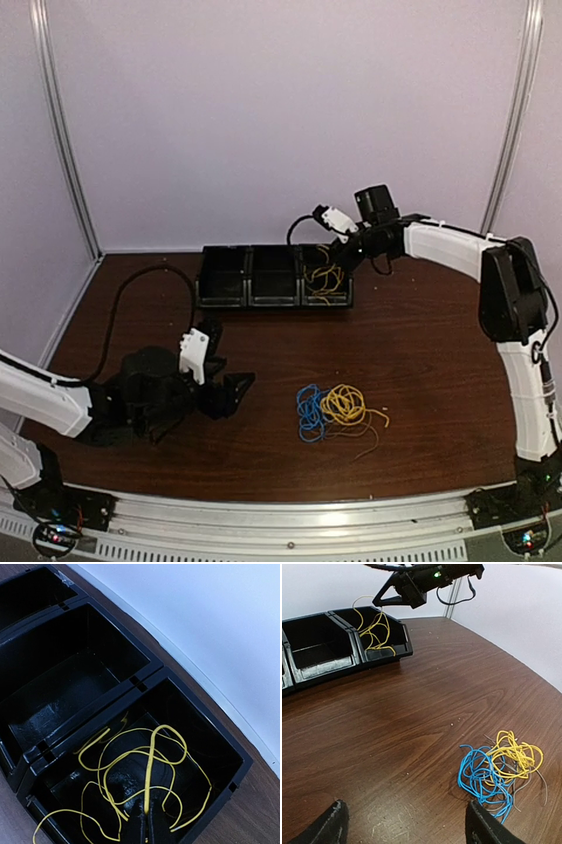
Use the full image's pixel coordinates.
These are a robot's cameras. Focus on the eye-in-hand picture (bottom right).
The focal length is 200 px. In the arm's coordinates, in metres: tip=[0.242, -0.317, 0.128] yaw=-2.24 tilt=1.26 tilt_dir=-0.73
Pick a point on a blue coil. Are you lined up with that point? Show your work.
Blue coil: pixel (478, 777)
Where the gripper would land if lowered straight down: (387, 843)
Error right in the picture ≈ 0.112 m
Error up in the picture ≈ 0.081 m
Picture right, in the arm's axes = (cos(yaw), sin(yaw)) = (cos(-2.24), sin(-2.24)) = (-0.620, -0.784)
Picture up, in the arm's axes = (-sin(yaw), cos(yaw)) = (0.784, -0.620)
Move = error right * picture right + error up * picture up = 0.112 * (-0.620, -0.784) + 0.081 * (0.784, -0.620) = (-0.006, -0.138) m
Target = tip + move = (0.242, -0.317) + (-0.006, -0.138) = (0.236, -0.455) m
Distance to move = sqrt((-0.006)^2 + (-0.138)^2) = 0.138 m
Lined up (within 0.02 m)? 0.138 >= 0.02, so no
